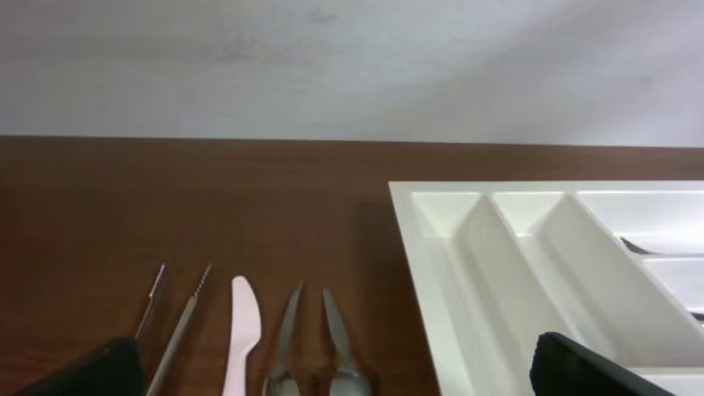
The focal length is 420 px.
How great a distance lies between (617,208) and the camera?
1.339 ft

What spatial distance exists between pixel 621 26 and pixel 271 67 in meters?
0.465

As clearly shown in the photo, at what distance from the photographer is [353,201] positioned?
1.567 feet

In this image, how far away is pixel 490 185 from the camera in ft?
1.351

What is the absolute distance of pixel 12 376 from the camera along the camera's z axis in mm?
267

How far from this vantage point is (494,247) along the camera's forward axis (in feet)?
1.206

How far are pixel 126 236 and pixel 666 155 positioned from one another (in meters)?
0.716

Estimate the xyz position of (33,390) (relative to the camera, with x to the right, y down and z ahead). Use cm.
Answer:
(-5.3, 3.2, 6.6)

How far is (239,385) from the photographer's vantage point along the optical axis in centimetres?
26.8

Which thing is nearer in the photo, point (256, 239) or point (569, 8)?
point (256, 239)

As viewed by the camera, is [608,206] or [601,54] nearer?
[608,206]

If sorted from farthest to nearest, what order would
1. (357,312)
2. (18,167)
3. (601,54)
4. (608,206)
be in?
1. (601,54)
2. (18,167)
3. (608,206)
4. (357,312)

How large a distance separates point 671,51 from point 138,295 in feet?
2.310

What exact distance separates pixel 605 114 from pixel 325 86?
406 mm

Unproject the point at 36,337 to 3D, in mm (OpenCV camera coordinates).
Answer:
(-234, 104, 295)

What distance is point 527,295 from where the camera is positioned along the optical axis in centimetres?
31.1

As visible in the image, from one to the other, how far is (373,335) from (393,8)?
41.6 cm

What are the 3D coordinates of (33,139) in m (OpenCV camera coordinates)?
(-0.476, -0.087, 0.603)

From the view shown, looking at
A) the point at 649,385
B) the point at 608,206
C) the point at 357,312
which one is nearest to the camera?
the point at 649,385

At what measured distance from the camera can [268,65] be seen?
57.2 centimetres

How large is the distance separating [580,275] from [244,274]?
300 mm

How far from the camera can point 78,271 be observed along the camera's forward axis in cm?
35.9

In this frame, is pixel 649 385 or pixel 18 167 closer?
pixel 649 385
